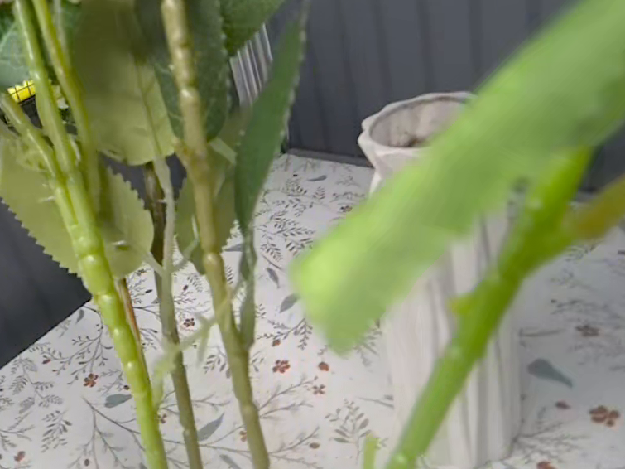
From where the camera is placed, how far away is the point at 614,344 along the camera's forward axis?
20.96 inches

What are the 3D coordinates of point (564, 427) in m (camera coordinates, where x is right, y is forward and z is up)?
(0.165, 0.476, -0.128)

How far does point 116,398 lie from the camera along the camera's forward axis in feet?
1.789

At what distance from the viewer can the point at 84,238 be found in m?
0.128

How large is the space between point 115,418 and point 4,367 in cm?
19.4

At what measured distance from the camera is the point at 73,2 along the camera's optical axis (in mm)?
109

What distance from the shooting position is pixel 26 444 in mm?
509

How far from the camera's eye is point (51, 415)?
53.6 cm

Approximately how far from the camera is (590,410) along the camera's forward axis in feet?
1.596

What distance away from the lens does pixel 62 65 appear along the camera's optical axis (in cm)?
11.0

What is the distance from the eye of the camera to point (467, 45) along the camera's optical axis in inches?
28.14

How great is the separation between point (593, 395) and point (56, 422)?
1.504 ft

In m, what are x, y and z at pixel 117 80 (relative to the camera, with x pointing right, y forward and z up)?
(-0.044, 0.120, 0.033)

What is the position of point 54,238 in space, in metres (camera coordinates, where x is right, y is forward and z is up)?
(-0.068, 0.136, -0.001)
